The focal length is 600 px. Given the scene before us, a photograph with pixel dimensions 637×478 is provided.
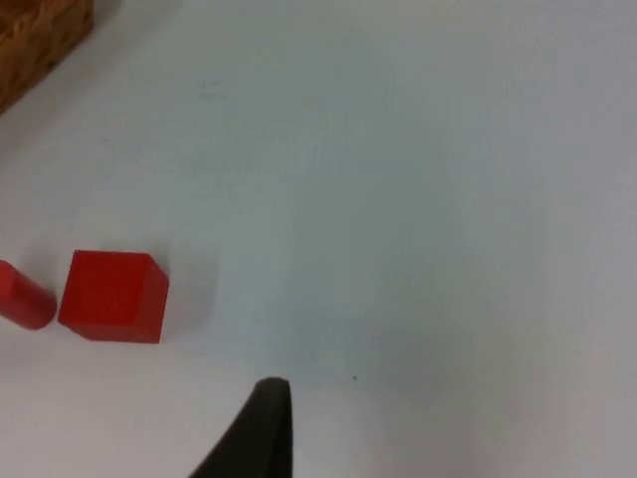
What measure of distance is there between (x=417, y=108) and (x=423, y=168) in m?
0.053

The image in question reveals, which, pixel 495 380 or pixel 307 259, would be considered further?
pixel 307 259

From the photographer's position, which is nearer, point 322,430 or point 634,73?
point 322,430

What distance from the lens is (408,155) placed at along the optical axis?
45.1cm

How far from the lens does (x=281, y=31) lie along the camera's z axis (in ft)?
1.645

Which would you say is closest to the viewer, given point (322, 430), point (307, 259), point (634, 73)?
point (322, 430)

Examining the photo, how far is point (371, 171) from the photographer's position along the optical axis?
0.448 m

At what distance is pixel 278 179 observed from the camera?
0.449m

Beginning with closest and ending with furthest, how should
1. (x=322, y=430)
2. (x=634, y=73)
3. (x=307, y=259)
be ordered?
(x=322, y=430) < (x=307, y=259) < (x=634, y=73)

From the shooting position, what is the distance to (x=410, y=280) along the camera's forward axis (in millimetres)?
414

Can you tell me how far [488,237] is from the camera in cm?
42.3

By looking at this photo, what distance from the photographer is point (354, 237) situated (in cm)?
42.8

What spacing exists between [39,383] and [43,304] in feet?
0.171

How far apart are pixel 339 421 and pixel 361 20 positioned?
322 mm

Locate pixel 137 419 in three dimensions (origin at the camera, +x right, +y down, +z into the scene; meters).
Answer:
(-0.114, 0.104, 0.388)

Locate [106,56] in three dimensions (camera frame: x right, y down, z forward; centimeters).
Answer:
(-17.3, -16.4, 50.0)

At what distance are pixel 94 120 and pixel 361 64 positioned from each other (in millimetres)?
215

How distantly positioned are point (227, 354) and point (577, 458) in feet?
0.739

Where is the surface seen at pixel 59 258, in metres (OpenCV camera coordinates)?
(-0.183, 0.001, 0.433)

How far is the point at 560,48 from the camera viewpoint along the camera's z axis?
0.481m

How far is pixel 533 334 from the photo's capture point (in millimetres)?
396

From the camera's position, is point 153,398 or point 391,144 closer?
point 153,398

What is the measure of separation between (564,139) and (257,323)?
261 millimetres
